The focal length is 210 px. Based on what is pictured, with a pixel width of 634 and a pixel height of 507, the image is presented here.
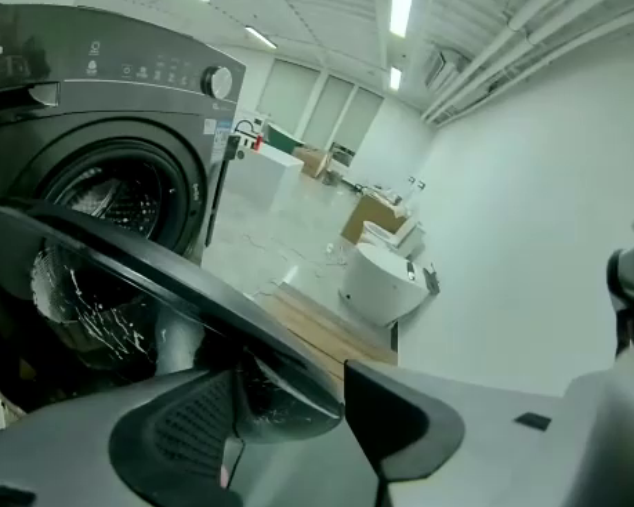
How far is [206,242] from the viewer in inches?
58.98

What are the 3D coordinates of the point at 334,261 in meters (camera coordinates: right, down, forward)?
(0.195, 0.089, 2.257)

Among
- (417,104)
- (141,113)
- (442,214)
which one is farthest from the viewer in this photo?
(417,104)

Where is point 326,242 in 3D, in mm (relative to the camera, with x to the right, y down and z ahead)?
(118, -135, 2525)

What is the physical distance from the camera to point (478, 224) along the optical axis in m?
1.50

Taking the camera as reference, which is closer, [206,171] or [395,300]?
[206,171]

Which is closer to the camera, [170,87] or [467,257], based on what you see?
[170,87]

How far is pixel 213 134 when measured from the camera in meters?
0.41

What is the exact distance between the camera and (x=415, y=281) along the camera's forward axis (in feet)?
5.12

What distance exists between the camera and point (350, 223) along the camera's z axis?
9.135 ft

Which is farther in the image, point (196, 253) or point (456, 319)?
point (456, 319)

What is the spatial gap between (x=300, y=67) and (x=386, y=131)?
2932 millimetres

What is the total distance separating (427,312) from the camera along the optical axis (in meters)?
1.52

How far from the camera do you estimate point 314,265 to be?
201.8 centimetres

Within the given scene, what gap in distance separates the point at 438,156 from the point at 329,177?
8.433ft

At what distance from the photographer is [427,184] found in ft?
11.13

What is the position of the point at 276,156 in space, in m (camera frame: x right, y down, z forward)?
(-0.470, -1.200, 2.406)

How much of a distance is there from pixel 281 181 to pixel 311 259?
0.99m

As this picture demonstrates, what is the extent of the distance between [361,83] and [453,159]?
370.9cm

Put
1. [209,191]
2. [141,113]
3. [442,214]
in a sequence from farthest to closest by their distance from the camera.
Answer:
[442,214], [209,191], [141,113]

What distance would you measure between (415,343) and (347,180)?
5.07 m

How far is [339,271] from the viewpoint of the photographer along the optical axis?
2.15 metres

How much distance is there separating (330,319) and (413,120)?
559.5cm
